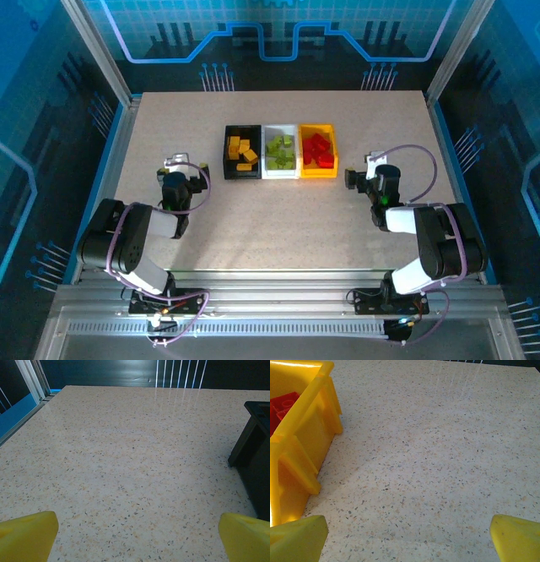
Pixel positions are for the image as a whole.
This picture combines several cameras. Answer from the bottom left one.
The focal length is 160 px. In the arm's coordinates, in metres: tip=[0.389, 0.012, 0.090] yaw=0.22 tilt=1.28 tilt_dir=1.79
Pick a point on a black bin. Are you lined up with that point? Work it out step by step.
Black bin: at (255, 444)
Spot straight below the gripper: (137, 561)
Error right in the image ~ 0.131 m
Error up in the image ~ 0.101 m
Image right, in the arm's axes = (cos(yaw), sin(yaw)) = (cos(0.22), sin(0.22)) = (0.976, 0.218)
Image up, in the arm's axes = (-sin(yaw), cos(yaw)) = (-0.218, 0.976)
Move = error right * image right + error up * image up = 0.131 * (0.976, 0.218) + 0.101 * (-0.218, 0.976) = (0.106, 0.127) m
Goal = tip + move = (0.389, 0.012) + (0.106, 0.127) = (0.495, 0.139) m
Length of the move = sqrt(0.106**2 + 0.127**2) = 0.165 m
Lined up (within 0.02 m)? 0.165 >= 0.02, so no
